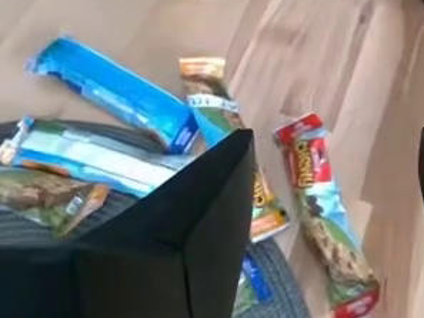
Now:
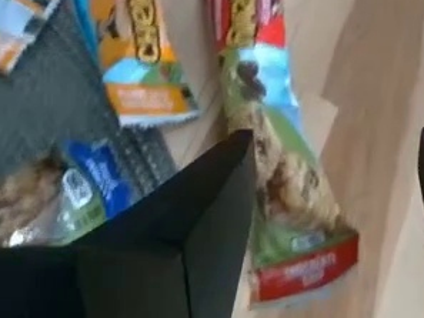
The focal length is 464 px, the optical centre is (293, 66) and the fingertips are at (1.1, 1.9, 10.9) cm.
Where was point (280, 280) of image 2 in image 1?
[345, 312]
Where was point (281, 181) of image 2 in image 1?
[336, 259]
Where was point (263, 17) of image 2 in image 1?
[316, 168]
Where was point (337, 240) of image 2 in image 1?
[369, 288]
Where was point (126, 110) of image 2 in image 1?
[254, 234]
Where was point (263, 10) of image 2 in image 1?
[315, 164]
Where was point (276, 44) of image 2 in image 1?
[326, 180]
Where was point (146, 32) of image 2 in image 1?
[257, 190]
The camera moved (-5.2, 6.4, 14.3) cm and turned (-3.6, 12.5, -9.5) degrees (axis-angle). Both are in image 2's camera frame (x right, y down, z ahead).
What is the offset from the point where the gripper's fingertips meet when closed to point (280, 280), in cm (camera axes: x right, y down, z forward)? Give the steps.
In image 1: (345, 312)
Lens distortion: small
With the camera's turn undone = (345, 312) rotated by (3.6, -12.5, 9.5) degrees = (206, 275)
Disparity in x = 206 - 280 = -74 px
Pixels from centre = 206 - 293 = -87 px
Depth = (focal length * move right - pixels from centre * move ahead) / disparity = (464 * (-5.2) - (-87) * 14.3) / (-74) = (-2412.8 - (-1244.1)) / (-74) = -1168.7 / (-74) = 15.8 cm
Right of the camera = (x - centre x) * depth / focal length = (280 - 293) * 15.8 / 464 = -0.4 cm
Down from the camera = (y - centre y) * depth / focal length = (280 - 66) * 15.8 / 464 = 7.3 cm
From the fingertips = (right, down, depth) - fingertips = (-0.4, 7.3, 15.8) - (1.1, 1.9, 10.9) = (-1.5, 5.4, 4.9) cm
Would the fingertips close on that exact spot? no
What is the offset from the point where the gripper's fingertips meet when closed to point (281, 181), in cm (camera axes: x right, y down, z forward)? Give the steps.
In image 1: (336, 259)
Lens distortion: small
With the camera's turn undone = (336, 259) rotated by (3.6, -12.5, 9.5) degrees = (205, 224)
Disparity in x = 205 - 281 = -76 px
Pixels from centre = 205 - 293 = -88 px
Depth = (focal length * move right - pixels from centre * move ahead) / disparity = (464 * (-5.2) - (-88) * 14.3) / (-76) = (-2412.8 - (-1258.4)) / (-76) = -1154.4 / (-76) = 15.2 cm
Right of the camera = (x - centre x) * depth / focal length = (281 - 293) * 15.2 / 464 = -0.4 cm
Down from the camera = (y - centre y) * depth / focal length = (181 - 66) * 15.2 / 464 = 3.8 cm
From the fingertips = (right, down, depth) - fingertips = (-0.4, 3.8, 15.2) - (1.1, 1.9, 10.9) = (-1.5, 1.9, 4.3) cm
Would the fingertips close on that exact spot? no
